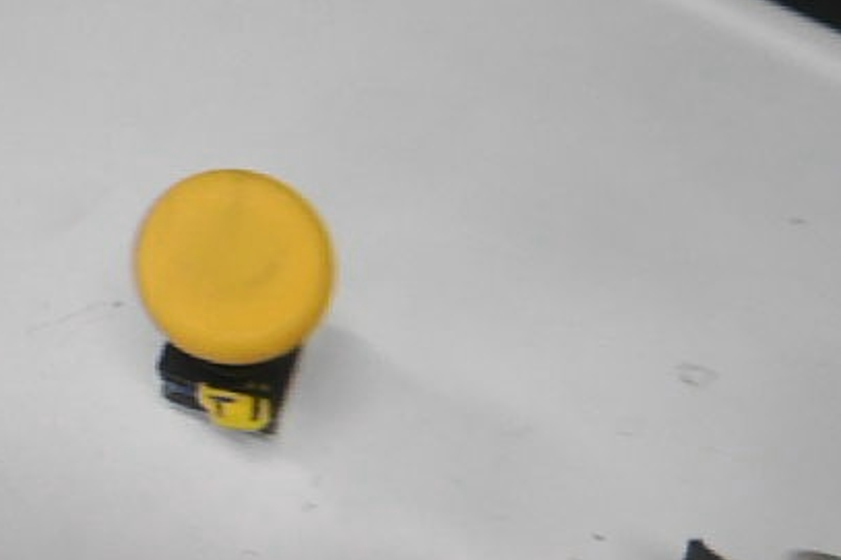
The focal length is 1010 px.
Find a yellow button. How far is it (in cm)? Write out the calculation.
Pixel: (236, 259)
Edge pixels: (137, 267), (333, 267)
Apparent size = 333 − 137 = 196 px
True size ≈ 3.7 cm
Depth = focal length × true size / apparent size = 1010 × 3.7 / 196 = 19.1 cm
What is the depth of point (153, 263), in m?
0.189
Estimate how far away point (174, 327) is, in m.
0.187
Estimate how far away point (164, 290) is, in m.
0.187
